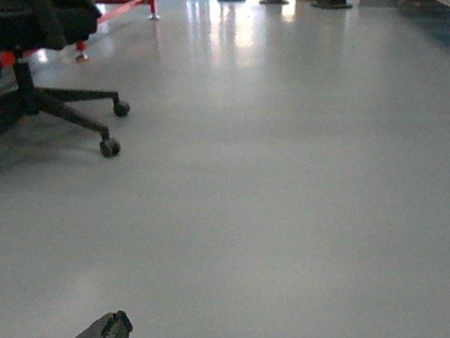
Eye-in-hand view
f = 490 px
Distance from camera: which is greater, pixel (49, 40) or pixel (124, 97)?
Pixel (124, 97)
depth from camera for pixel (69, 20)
Approx. 1.52 metres
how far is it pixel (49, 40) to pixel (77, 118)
Approx. 0.28 metres
